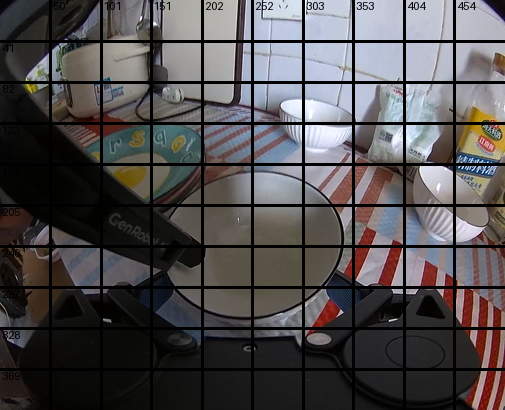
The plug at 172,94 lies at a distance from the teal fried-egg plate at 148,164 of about 30.5 cm.
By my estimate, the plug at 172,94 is 47.5 cm from the camera.
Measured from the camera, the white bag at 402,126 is 27.5 cm away.
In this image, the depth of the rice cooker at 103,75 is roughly 42.0 cm.
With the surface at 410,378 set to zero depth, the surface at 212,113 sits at 41.1 cm.
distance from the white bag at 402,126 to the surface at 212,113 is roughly 35.6 cm
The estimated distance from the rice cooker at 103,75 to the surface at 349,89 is 55.4 cm.
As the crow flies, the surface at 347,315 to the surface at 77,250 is 25.5 cm.
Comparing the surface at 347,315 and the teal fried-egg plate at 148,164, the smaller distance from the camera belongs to the surface at 347,315.
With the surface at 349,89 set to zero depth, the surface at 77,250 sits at -12.9 cm.
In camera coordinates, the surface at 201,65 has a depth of 43.4 cm.
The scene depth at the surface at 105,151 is 28.1 cm.
